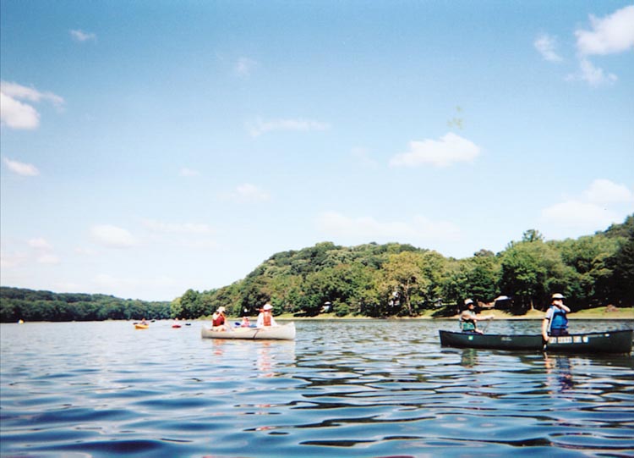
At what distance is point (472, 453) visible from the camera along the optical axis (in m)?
6.38

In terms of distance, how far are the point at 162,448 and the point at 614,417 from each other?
7.46 m

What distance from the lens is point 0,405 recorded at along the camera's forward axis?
34.2ft

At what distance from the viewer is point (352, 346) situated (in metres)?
27.2

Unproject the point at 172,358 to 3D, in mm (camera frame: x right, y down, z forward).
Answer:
(-6626, 5911, 22109)

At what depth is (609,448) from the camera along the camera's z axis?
648 cm

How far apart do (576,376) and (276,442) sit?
1056 cm

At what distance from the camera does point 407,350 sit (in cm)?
2336

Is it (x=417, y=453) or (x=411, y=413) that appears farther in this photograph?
(x=411, y=413)

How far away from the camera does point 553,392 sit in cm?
1106

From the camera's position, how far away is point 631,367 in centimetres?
1552

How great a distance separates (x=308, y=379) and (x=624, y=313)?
81794 millimetres

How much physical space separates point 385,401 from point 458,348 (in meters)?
15.5

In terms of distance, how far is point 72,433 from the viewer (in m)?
7.86

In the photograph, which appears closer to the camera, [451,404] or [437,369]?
[451,404]

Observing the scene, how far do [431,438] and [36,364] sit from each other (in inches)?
730

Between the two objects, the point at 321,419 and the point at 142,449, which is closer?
the point at 142,449

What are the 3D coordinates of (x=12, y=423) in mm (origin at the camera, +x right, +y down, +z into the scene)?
(-5359, 3419, 8508)

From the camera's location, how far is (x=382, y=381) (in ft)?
42.5

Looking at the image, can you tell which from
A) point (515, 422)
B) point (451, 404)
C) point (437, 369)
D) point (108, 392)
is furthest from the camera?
point (437, 369)

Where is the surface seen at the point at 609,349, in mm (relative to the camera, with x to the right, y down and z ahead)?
(11537, 4742, 19109)

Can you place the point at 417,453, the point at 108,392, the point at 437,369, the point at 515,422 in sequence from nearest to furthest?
the point at 417,453, the point at 515,422, the point at 108,392, the point at 437,369

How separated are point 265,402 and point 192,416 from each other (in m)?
1.83
